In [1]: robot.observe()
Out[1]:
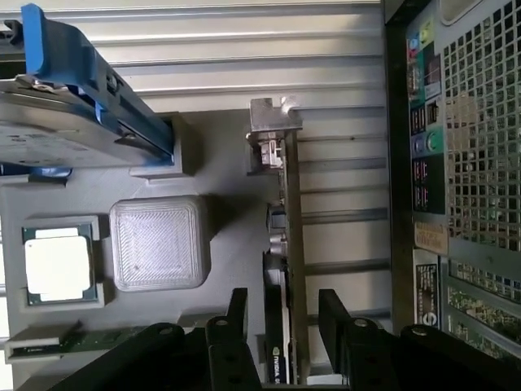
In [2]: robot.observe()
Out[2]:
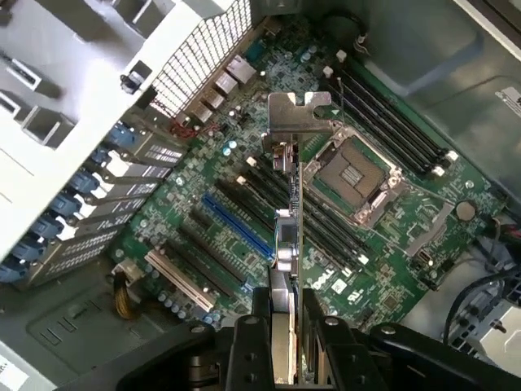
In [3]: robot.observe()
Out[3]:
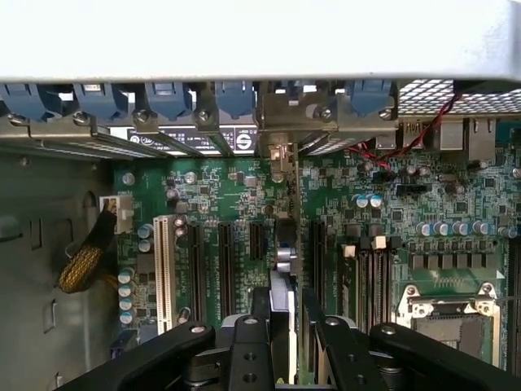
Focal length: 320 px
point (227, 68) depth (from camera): 64 mm.
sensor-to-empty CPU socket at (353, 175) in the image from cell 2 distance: 327 mm.
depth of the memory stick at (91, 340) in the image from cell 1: 222 mm.
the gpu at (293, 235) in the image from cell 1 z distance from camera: 163 mm.
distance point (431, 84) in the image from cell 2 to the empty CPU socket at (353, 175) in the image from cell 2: 105 mm.
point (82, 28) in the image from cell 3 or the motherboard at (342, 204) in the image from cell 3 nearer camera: Point (82, 28) in the image from cell 3.
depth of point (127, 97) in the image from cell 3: 100 mm.
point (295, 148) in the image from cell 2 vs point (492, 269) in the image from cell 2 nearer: Point (295, 148) in the image from cell 2.
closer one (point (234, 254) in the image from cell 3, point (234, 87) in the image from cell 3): Point (234, 87) in the image from cell 3.
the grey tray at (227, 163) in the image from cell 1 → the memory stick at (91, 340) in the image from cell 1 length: 157 mm.
